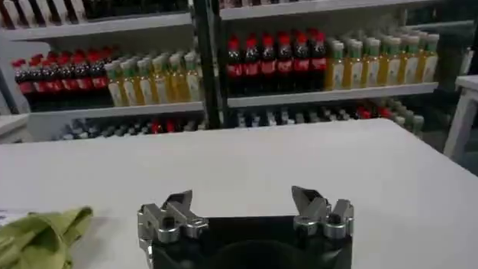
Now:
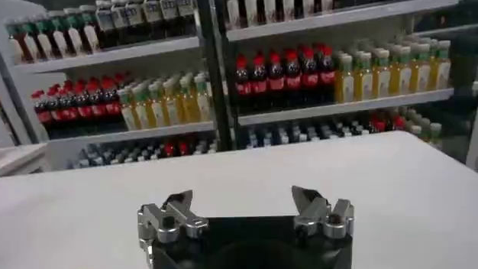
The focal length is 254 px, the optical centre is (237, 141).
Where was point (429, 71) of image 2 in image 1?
[417, 64]
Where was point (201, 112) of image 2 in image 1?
[190, 92]
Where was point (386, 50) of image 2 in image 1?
[377, 40]
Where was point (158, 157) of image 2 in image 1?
[145, 135]
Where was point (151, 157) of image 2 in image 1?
[138, 135]
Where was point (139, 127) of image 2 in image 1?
[126, 103]
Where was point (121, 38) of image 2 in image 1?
[110, 9]
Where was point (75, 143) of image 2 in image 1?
[59, 117]
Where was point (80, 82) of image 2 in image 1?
[65, 53]
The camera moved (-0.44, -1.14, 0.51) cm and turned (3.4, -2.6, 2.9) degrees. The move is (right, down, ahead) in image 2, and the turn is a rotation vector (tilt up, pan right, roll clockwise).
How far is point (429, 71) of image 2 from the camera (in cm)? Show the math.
Same point in image 1: (417, 64)
Lens distortion: small
Corrected for the turn = (417, 64) rotated by (-3.4, 2.6, -2.9) degrees = (428, 69)
Disparity in y = 69 - 71 = -2 px, too small to triangulate
Depth ~ 101.5 cm
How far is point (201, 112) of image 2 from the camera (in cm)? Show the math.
Same point in image 1: (190, 92)
Lens distortion: small
Corrected for the turn = (190, 92) rotated by (-3.4, 2.6, -2.9) degrees = (200, 110)
Disparity in y = 110 - 112 = -2 px, too small to triangulate
Depth ~ 114.4 cm
